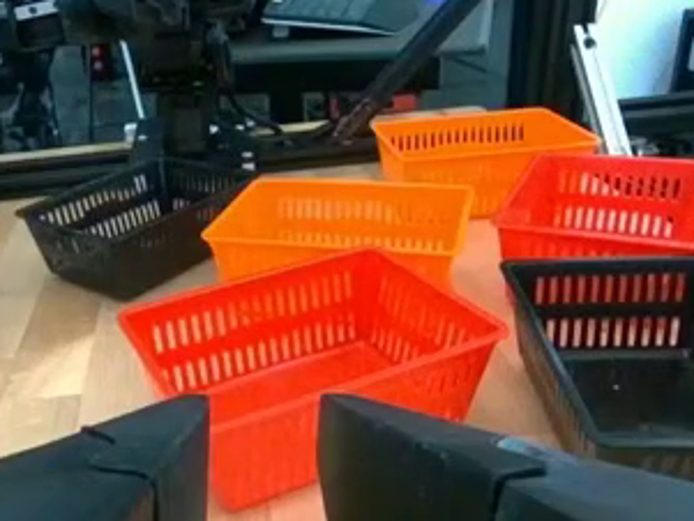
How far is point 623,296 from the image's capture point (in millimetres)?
426

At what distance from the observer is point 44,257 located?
1.720ft

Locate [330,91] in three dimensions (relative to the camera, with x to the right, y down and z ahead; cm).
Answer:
(-2.6, -22.2, 100.9)

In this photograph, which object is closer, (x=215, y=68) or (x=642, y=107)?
(x=215, y=68)

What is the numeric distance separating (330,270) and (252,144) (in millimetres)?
328

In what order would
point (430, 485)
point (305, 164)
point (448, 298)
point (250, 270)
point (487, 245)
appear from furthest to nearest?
1. point (305, 164)
2. point (487, 245)
3. point (250, 270)
4. point (448, 298)
5. point (430, 485)

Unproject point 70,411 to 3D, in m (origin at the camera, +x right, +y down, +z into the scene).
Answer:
(-0.150, 0.082, 0.384)

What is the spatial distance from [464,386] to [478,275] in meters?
0.188

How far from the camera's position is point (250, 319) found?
0.413 meters

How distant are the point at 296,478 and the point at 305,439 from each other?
0.072 ft

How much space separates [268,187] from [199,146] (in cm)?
19.8

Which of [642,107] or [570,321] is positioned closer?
[570,321]

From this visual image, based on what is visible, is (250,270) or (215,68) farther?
(215,68)

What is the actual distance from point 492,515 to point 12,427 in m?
0.364

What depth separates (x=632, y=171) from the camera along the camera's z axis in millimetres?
552

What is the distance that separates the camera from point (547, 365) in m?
0.354

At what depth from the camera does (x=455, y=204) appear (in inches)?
20.31

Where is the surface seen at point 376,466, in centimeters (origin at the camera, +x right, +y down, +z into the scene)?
(0.3, 2.3, 8.6)

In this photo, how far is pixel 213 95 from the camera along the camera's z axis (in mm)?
692

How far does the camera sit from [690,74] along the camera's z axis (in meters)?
3.317

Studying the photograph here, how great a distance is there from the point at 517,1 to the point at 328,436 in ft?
2.547

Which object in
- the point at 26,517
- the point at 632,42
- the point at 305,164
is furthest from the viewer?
the point at 632,42

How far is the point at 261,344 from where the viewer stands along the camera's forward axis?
42.1cm
